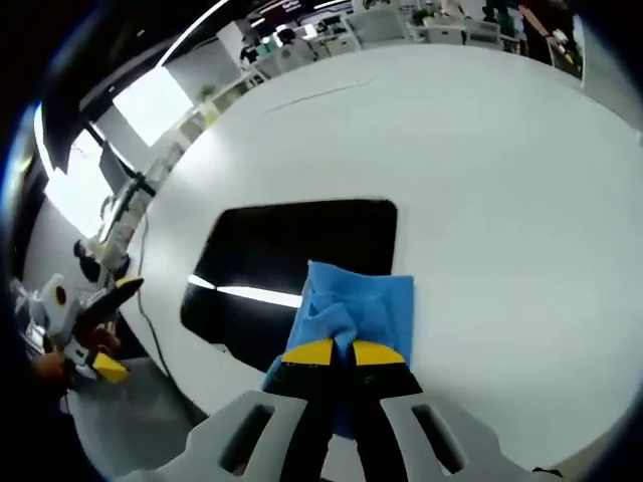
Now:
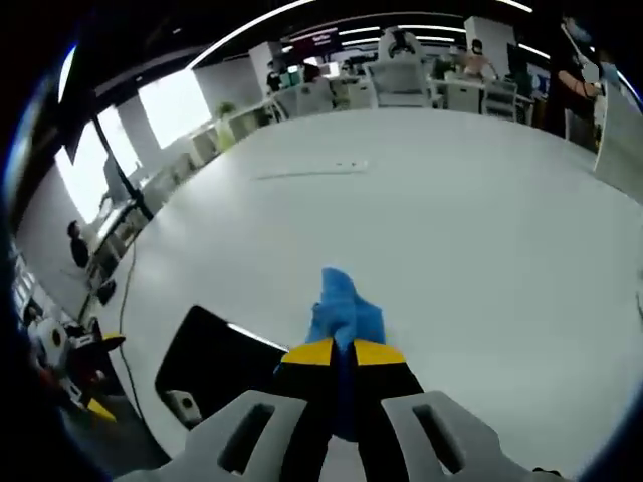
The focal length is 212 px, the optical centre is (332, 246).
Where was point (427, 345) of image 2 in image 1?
[479, 175]
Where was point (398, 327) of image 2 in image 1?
[447, 164]
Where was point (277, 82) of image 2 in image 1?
[254, 55]
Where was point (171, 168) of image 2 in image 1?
[163, 161]
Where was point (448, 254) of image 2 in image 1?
[467, 119]
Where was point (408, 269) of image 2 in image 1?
[437, 129]
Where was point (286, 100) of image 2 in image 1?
[267, 66]
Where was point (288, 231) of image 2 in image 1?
[312, 129]
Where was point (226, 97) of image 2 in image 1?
[204, 82]
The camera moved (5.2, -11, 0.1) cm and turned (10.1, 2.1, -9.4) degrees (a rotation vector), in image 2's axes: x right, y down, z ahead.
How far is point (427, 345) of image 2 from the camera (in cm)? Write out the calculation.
In image 1: (479, 175)
Lens distortion: too large to triangulate
Depth by eye ≈ 17.1 cm
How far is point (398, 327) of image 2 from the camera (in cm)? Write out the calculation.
In image 1: (447, 164)
Lens distortion: too large to triangulate
Depth by eye ≈ 19.2 cm
